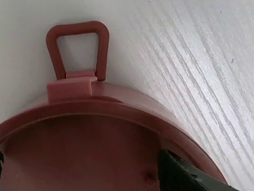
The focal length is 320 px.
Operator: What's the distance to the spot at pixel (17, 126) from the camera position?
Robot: It's roughly 0.138 meters from the lens.
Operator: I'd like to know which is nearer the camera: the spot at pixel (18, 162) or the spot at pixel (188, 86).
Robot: The spot at pixel (18, 162) is closest.
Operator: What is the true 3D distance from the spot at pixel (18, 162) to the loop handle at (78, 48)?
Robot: 0.083 meters or so.
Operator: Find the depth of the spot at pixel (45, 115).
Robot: It's roughly 0.137 meters from the lens.
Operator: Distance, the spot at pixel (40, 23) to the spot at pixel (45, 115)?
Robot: 0.081 meters
